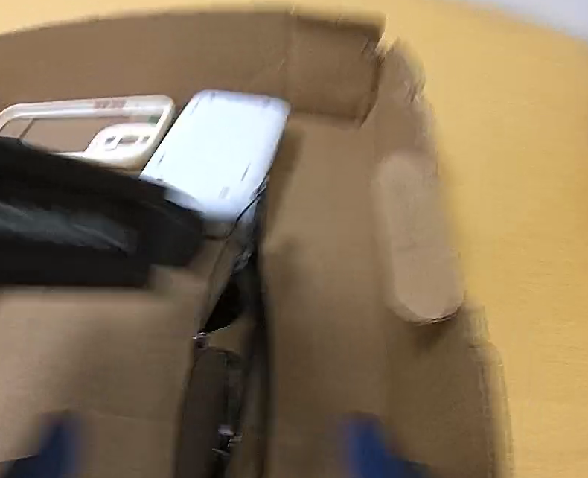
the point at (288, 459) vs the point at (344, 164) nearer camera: the point at (288, 459)
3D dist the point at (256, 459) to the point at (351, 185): 17 centimeters
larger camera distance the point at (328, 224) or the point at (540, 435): the point at (328, 224)
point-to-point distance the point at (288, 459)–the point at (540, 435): 13 centimeters
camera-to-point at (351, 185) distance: 28 centimeters
